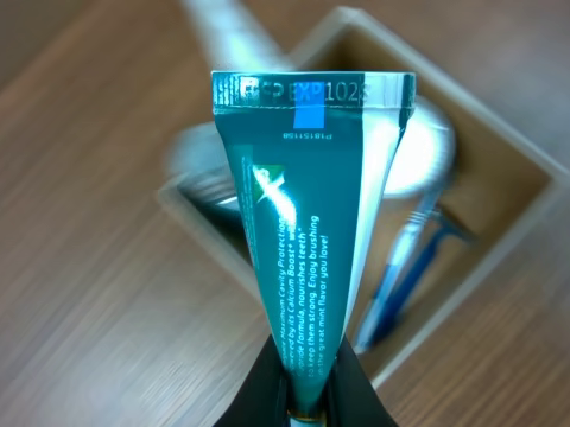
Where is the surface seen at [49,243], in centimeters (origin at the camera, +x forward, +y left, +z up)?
(39.0, 23.0, -3.0)

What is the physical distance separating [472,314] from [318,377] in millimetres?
285

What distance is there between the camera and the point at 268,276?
0.070m

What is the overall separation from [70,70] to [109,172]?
128mm

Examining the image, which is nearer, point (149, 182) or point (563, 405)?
point (563, 405)

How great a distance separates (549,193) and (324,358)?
215 millimetres

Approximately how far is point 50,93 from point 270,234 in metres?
0.449

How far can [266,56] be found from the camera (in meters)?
0.384

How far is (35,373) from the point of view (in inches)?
14.54

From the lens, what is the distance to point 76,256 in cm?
38.3

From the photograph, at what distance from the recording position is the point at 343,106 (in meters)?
0.066

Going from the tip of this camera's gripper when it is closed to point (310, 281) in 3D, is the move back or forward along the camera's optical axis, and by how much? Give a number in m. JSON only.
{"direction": "back", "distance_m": 0.026}

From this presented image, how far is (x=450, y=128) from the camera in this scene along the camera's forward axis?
269 mm

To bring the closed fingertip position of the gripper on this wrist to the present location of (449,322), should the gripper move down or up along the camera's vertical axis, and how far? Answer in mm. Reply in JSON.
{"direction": "down", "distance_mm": 56}

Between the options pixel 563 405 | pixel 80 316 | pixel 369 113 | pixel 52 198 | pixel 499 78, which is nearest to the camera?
pixel 369 113

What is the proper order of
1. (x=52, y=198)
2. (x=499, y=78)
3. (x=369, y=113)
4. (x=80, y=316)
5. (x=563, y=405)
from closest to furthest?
1. (x=369, y=113)
2. (x=563, y=405)
3. (x=499, y=78)
4. (x=80, y=316)
5. (x=52, y=198)

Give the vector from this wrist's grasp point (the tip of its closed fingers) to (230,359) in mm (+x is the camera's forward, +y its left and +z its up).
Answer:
(243, 52, -94)

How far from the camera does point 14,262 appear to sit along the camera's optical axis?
1.291 feet

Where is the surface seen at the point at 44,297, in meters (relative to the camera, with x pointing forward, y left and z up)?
(0.381, 0.229, -0.080)

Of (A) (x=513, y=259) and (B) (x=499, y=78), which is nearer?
(A) (x=513, y=259)

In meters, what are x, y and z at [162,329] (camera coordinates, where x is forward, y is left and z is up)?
(0.355, 0.110, -0.104)

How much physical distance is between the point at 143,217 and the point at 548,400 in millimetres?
382

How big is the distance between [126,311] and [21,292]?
11.1cm

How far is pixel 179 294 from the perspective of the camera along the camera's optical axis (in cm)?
35.7

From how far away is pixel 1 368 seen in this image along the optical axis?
37.6 centimetres

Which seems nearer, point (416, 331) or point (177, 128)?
point (416, 331)

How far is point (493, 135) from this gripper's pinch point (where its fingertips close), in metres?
0.214
